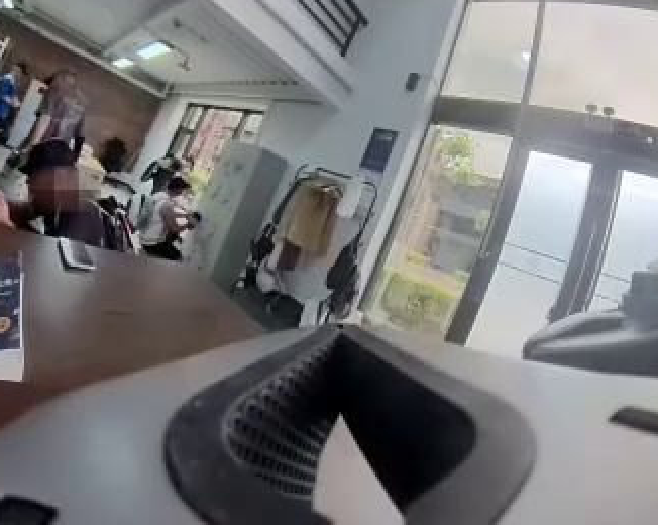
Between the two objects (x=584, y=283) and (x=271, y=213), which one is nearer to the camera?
(x=584, y=283)

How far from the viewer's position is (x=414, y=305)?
2.991 meters

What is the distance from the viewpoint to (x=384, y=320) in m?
3.156

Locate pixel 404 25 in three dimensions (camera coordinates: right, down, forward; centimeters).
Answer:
(92.0, -272.8, 278.7)

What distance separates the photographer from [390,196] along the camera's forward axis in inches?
111.76

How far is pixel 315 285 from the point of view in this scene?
3.164m

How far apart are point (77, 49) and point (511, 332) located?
8067 mm

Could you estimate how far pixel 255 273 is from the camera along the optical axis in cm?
310.9

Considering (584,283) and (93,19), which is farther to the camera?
(93,19)

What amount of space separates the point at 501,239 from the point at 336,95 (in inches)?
92.06

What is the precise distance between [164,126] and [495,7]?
6625 millimetres

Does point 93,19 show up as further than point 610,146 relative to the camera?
Yes

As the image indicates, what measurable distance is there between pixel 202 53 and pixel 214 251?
9.312 feet

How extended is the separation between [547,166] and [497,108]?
29.38 inches

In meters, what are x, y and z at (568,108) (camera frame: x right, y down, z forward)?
(2.205, -1.254, 2.086)

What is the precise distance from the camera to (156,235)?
3.278 m

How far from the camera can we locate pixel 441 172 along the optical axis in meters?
2.860

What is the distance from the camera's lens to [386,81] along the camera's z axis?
9.533 ft

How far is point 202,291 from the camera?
983 millimetres

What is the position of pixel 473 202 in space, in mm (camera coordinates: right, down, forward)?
(1365, -510, 2688)

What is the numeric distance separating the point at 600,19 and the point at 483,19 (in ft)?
4.299
